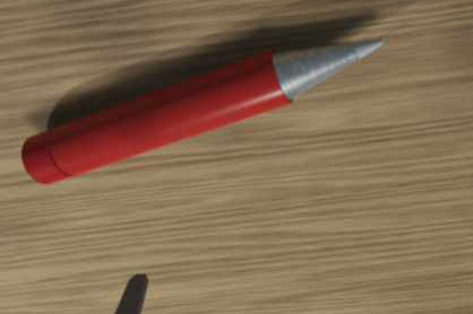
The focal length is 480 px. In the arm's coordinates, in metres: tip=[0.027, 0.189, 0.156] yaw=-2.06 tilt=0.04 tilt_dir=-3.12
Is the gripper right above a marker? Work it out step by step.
Marker: at (185, 110)
Where the gripper would land: (310, 137)
Gap right in the image ≈ -0.039 m
Gap up in the image ≈ 0.027 m
Image right, in the arm's axes = (cos(yaw), sin(yaw)) = (cos(-2.06), sin(-2.06)) = (-0.470, -0.883)
Image up, in the arm's axes = (-sin(yaw), cos(yaw)) = (0.883, -0.470)
Move = gap right * image right + gap up * image up = -0.039 * (-0.470, -0.883) + 0.027 * (0.883, -0.470) = (0.042, 0.022) m
New position = tip + move = (0.027, 0.189) + (0.042, 0.022) = (0.069, 0.211) m
Distance to move = sqrt(0.042^2 + 0.022^2) = 0.047 m
Lined up (within 0.02 m)? 0.047 >= 0.02, so no
